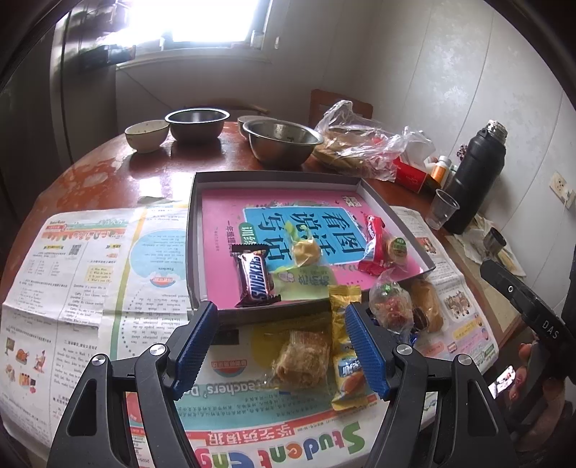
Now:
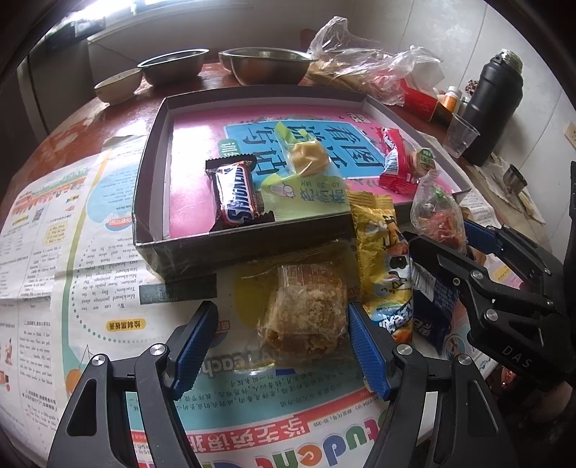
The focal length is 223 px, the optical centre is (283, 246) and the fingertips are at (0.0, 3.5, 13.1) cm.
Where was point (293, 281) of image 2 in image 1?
[297, 341]
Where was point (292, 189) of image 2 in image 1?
[293, 275]
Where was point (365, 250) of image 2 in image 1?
[336, 323]
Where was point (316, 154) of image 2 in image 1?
[312, 251]
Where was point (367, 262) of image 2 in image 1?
[337, 330]
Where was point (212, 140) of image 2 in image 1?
[234, 222]
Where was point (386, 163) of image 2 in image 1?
[366, 251]
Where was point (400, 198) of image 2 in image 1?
[372, 280]
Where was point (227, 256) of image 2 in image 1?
[248, 320]
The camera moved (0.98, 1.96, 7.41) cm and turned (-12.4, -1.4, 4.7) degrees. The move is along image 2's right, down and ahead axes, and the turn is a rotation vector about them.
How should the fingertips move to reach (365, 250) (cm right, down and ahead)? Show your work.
In image 1: (336, 323)
Lens distortion: too large to triangulate
Depth ≈ 11.3 cm
Right of the camera ≈ 4.4 cm
Down from the camera ≈ 0.2 cm
Offset = (right, down, depth) − fingertips = (4.4, 0.2, 11.3) − (0.0, 3.5, 13.1) = (4.4, -3.3, -1.8) cm
Between the fingers? no
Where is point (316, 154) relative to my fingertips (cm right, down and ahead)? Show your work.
In image 1: (312, 251)
Lens distortion: too large to triangulate
Depth ≈ 15.0 cm
Right of the camera ≈ 2.4 cm
Down from the camera ≈ -6.7 cm
Offset = (right, down, depth) − fingertips = (2.4, -6.7, 15.0) − (0.0, 3.5, 13.1) = (2.4, -10.2, 1.9) cm
Between the fingers? no
